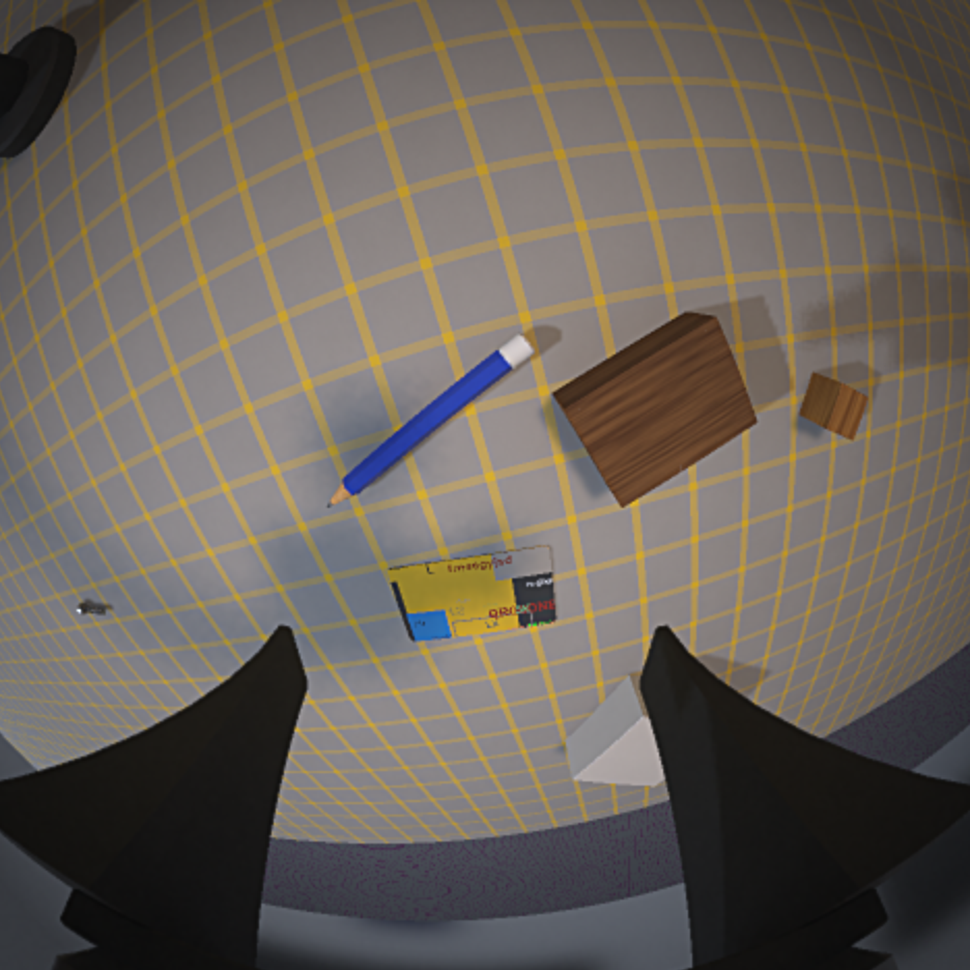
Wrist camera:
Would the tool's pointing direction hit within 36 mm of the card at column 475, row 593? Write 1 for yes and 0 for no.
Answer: 0
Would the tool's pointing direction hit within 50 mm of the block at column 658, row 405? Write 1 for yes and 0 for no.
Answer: 0
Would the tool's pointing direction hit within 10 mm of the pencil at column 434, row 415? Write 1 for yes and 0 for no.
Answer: 0
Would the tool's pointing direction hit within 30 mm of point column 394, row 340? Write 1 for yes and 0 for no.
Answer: 0
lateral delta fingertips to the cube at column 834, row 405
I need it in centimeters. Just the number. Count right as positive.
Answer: +17.6
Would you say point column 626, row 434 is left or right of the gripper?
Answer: right
